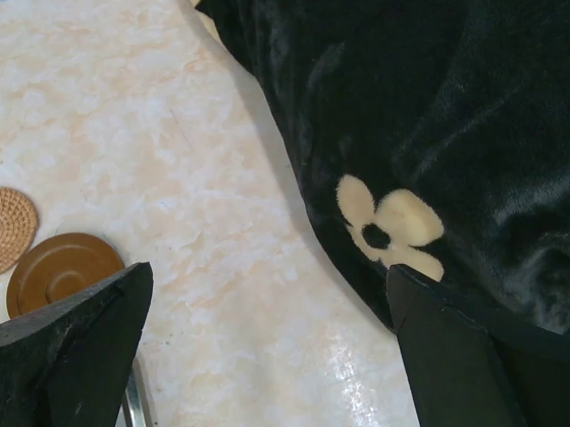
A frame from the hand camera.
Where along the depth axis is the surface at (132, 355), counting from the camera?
Depth: 0.130 meters.

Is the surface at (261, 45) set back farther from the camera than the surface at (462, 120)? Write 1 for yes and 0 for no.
1

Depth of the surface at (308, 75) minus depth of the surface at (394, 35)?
About 0.068 meters further away.

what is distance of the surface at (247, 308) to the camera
About 0.381 meters.

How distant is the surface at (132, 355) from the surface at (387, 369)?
That's roughly 0.294 meters.

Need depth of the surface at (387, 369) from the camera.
Close to 0.367 meters.

